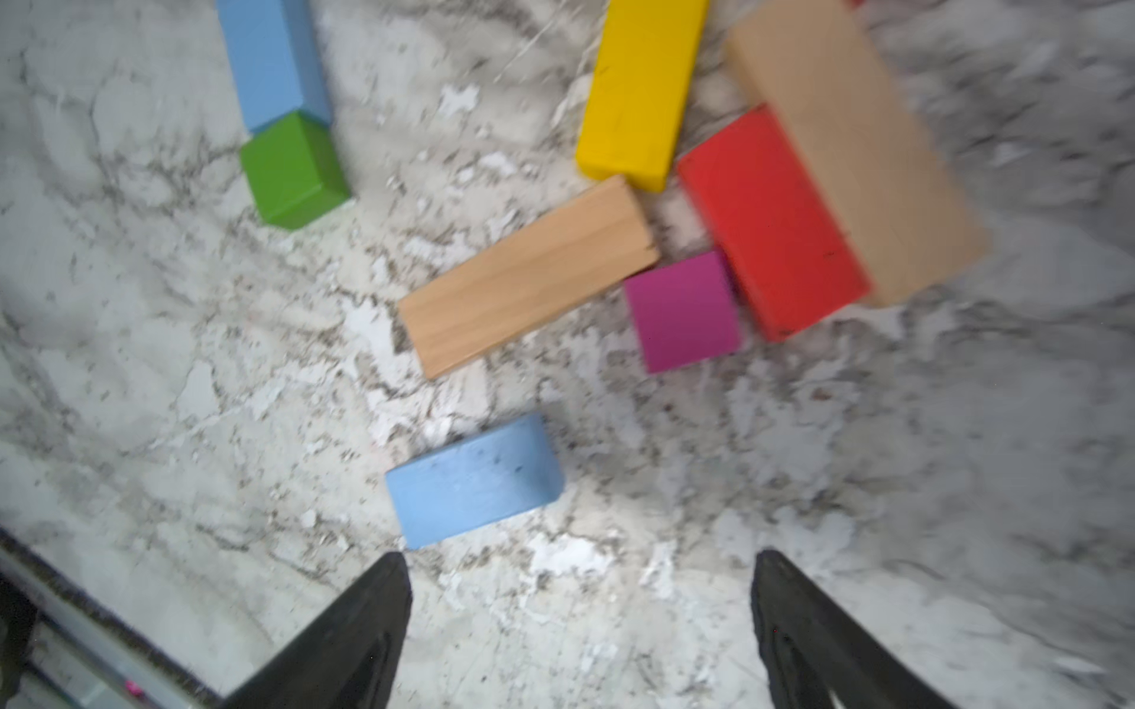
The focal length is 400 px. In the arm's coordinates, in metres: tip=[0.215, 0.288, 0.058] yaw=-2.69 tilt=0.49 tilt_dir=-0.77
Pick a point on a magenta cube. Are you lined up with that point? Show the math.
Magenta cube: at (681, 309)
Where the gripper would land: (598, 497)
Error right in the image ≈ 0.028 m
Error up in the image ≈ 0.063 m
Image right, in the arm's axes = (cos(yaw), sin(yaw)) = (cos(-2.69), sin(-2.69)) = (-0.900, -0.436)
Image up, in the arm's axes = (-sin(yaw), cos(yaw)) = (0.436, -0.900)
Move = error right × image right + error up × image up = 0.028 × (-0.900, -0.436) + 0.063 × (0.436, -0.900) = (0.002, -0.069) m
Goal = tip + move = (0.215, 0.288) + (0.002, -0.069) = (0.217, 0.219) m
Distance to move = √(0.002² + (-0.069)²) = 0.069 m
Lined up (within 0.02 m)? 0.069 ≥ 0.02, so no
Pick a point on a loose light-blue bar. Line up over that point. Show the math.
Loose light-blue bar: at (474, 482)
Where the gripper would land: (598, 497)
Error right in the image ≈ -0.042 m
Error up in the image ≈ 0.008 m
Image right, in the arm's axes = (cos(yaw), sin(yaw)) = (cos(-2.69), sin(-2.69)) = (-0.900, -0.436)
Image up, in the arm's axes = (-sin(yaw), cos(yaw)) = (0.436, -0.900)
Move = error right × image right + error up × image up = -0.042 × (-0.900, -0.436) + 0.008 × (0.436, -0.900) = (0.041, 0.011) m
Goal = tip + move = (0.215, 0.288) + (0.041, 0.011) = (0.256, 0.299) m
Distance to move = √(0.041² + 0.011²) = 0.042 m
Already lined up (within 0.02 m)? 0.042 ≥ 0.02, so no
